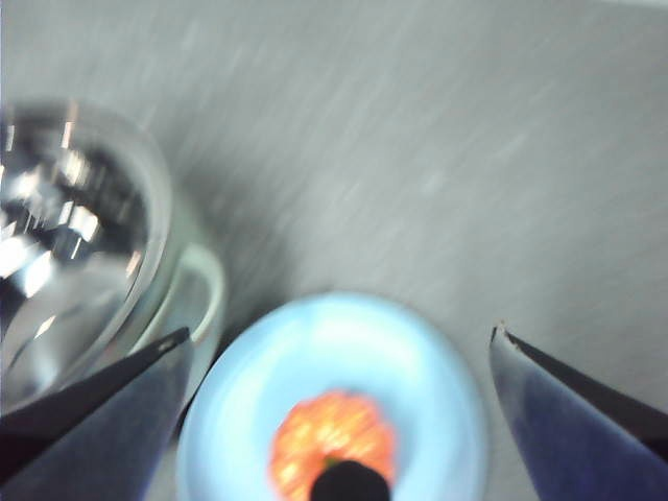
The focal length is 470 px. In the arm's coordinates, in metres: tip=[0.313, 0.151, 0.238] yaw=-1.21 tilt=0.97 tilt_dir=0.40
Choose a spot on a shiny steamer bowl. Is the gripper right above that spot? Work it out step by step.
Shiny steamer bowl: pixel (110, 266)
Spot straight below the gripper: (353, 458)
Error right in the picture ≈ -0.211 m
Error up in the picture ≈ 0.162 m
Picture right, in the arm's axes = (cos(yaw), sin(yaw)) = (cos(-1.21), sin(-1.21)) = (0.353, -0.936)
Picture up, in the arm's axes = (-sin(yaw), cos(yaw)) = (0.936, 0.353)
Move = error right × picture right + error up × picture up = -0.211 × (0.353, -0.936) + 0.162 × (0.936, 0.353) = (0.077, 0.255) m
Target = tip + move = (0.313, 0.151) + (0.077, 0.255) = (0.390, 0.406) m
Distance to move = √(0.077² + 0.255²) = 0.266 m
Lined up (within 0.02 m)? 0.266 ≥ 0.02, so no
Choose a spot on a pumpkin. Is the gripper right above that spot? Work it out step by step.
Pumpkin: pixel (337, 427)
Spot straight below the gripper: (353, 458)
Error right in the picture ≈ -0.009 m
Error up in the picture ≈ 0.016 m
Picture right, in the arm's axes = (cos(yaw), sin(yaw)) = (cos(-1.21), sin(-1.21)) = (0.353, -0.936)
Picture up, in the arm's axes = (-sin(yaw), cos(yaw)) = (0.936, 0.353)
Move = error right × picture right + error up × picture up = -0.009 × (0.353, -0.936) + 0.016 × (0.936, 0.353) = (0.012, 0.014) m
Target = tip + move = (0.313, 0.151) + (0.012, 0.014) = (0.325, 0.165) m
Distance to move = √(0.012² + 0.014²) = 0.018 m
Lined up (within 0.02 m)? 0.018 < 0.02, so yes
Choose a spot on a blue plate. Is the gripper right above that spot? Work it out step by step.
Blue plate: pixel (316, 344)
Spot straight below the gripper: (353, 458)
Error right in the picture ≈ -0.029 m
Error up in the picture ≈ 0.090 m
Picture right, in the arm's axes = (cos(yaw), sin(yaw)) = (cos(-1.21), sin(-1.21)) = (0.353, -0.936)
Picture up, in the arm's axes = (-sin(yaw), cos(yaw)) = (0.936, 0.353)
Move = error right × picture right + error up × picture up = -0.029 × (0.353, -0.936) + 0.090 × (0.936, 0.353) = (0.074, 0.059) m
Target = tip + move = (0.313, 0.151) + (0.074, 0.059) = (0.387, 0.210) m
Distance to move = √(0.074² + 0.059²) = 0.095 m
Lined up (within 0.02 m)? 0.095 ≥ 0.02, so no
